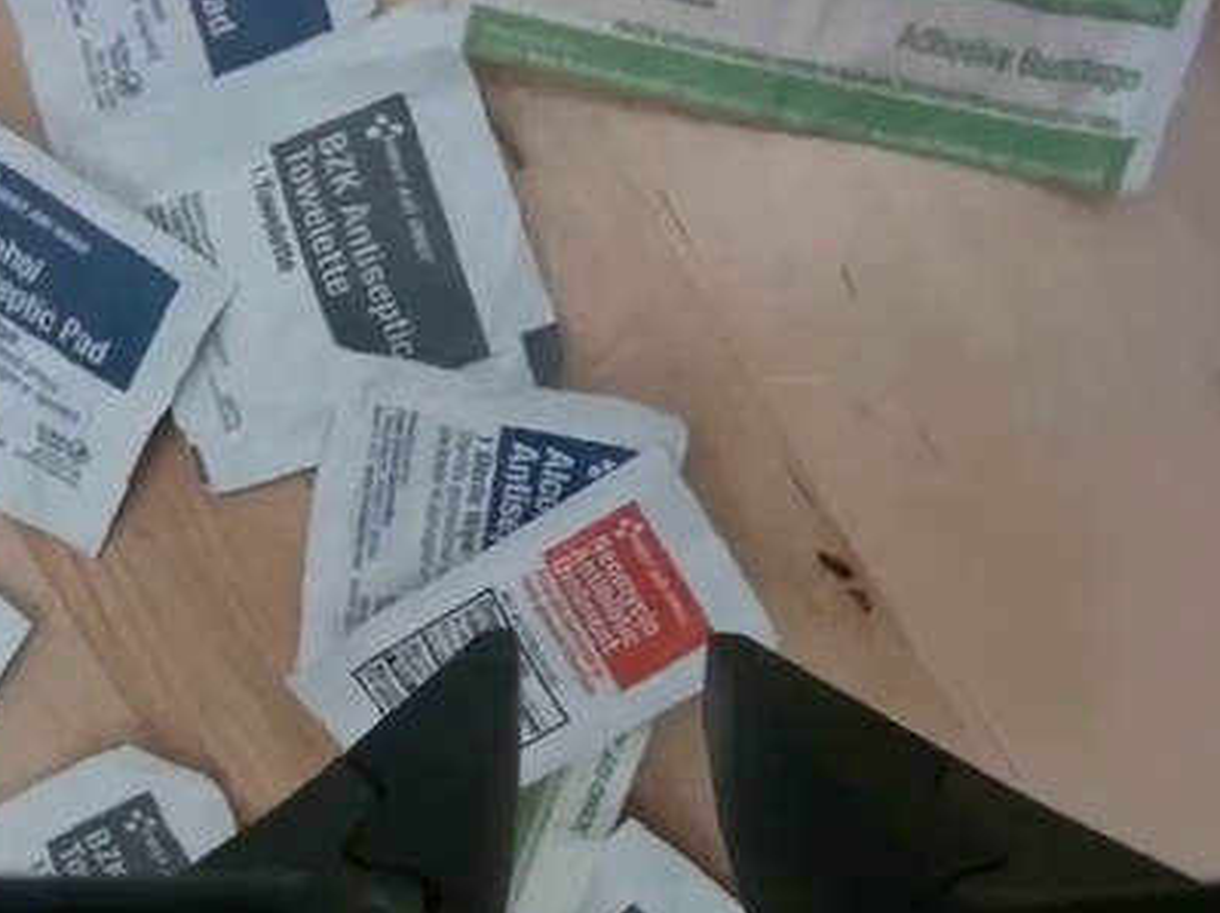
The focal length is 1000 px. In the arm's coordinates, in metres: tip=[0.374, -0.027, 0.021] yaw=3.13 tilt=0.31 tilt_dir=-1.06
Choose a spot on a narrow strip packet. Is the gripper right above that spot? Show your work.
Narrow strip packet: at (611, 577)
Going straight down, the gripper lands at: (625, 614)
Gap right in the image: about -0.002 m
Gap up in the image: about 0.005 m
Image right, in the arm's axes = (cos(yaw), sin(yaw)) = (cos(3.13), sin(3.13)) = (-1.000, 0.012)
Image up, in the arm's axes = (-sin(yaw), cos(yaw)) = (-0.012, -1.000)
Move = gap right * image right + gap up * image up = -0.002 * (-1.000, 0.012) + 0.005 * (-0.012, -1.000) = (0.002, -0.005) m
New position = tip + move = (0.374, -0.027) + (0.002, -0.005) = (0.376, -0.032) m
Distance to move = sqrt(0.002^2 + (-0.005)^2) = 0.005 m
Lined up (within 0.02 m)? 0.005 < 0.02, so yes
